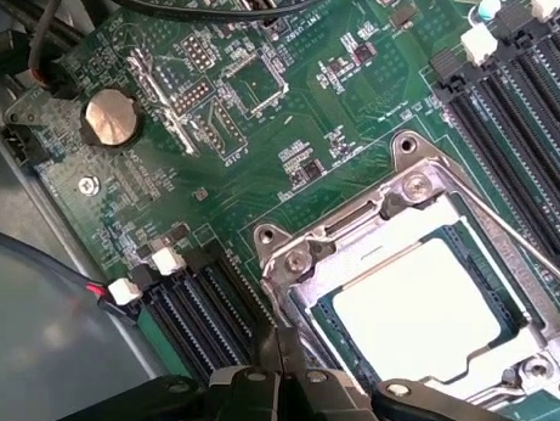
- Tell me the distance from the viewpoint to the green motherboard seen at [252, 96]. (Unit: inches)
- 6 in.
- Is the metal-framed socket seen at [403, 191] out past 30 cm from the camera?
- No.
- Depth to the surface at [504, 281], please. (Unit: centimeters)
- 16 cm.
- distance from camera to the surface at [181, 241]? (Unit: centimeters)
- 18 cm.
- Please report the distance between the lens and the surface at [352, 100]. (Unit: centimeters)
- 16 cm.
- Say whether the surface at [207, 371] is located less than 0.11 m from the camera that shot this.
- No.
